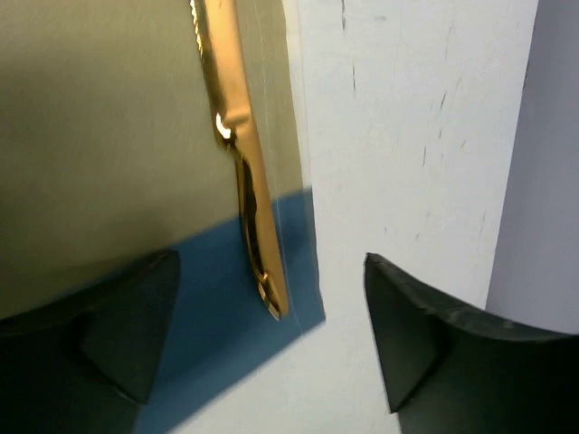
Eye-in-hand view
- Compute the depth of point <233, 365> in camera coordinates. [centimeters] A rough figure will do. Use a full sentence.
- Along the camera's viewing axis, point <233, 365> is 19 cm out.
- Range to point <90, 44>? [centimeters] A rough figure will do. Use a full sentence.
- Point <90, 44> appears at a camera distance of 11 cm.
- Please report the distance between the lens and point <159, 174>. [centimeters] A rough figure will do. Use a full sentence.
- The camera sees point <159, 174> at a depth of 14 cm.
